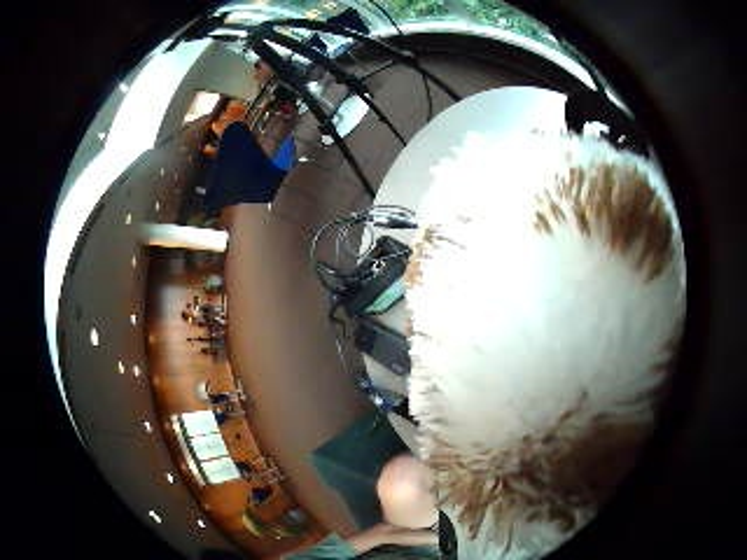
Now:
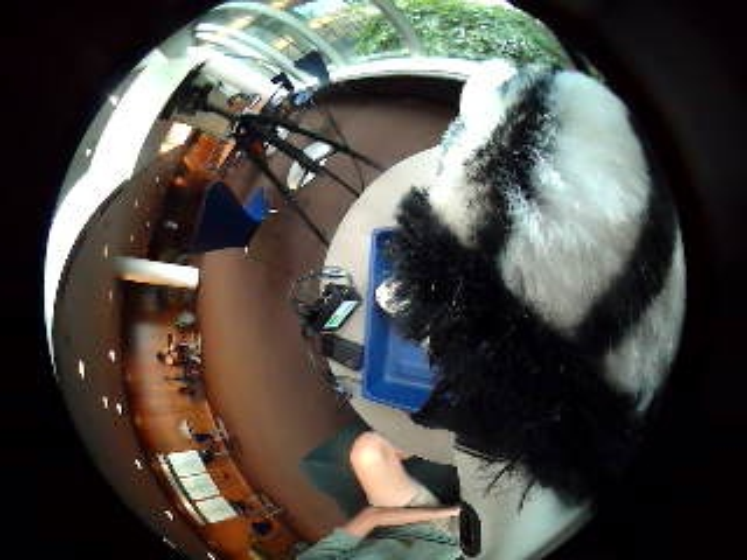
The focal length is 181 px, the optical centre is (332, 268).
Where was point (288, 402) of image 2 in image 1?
[307, 374]
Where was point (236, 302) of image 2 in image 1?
[263, 265]
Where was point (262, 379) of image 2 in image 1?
[283, 347]
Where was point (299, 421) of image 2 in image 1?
[317, 395]
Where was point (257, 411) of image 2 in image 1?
[276, 378]
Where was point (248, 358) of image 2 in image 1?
[271, 323]
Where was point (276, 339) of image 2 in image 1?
[301, 307]
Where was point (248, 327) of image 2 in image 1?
[273, 292]
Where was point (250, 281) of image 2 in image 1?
[278, 244]
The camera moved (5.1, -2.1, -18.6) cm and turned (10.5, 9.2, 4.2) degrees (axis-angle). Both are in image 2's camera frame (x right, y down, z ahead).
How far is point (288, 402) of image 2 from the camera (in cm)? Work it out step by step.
In image 1: (307, 374)
Lens distortion: too large to triangulate
Estimated depth ≈ 143.5 cm
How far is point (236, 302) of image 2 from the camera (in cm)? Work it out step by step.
In image 1: (263, 265)
Lens distortion: too large to triangulate
Estimated depth ≈ 234.3 cm
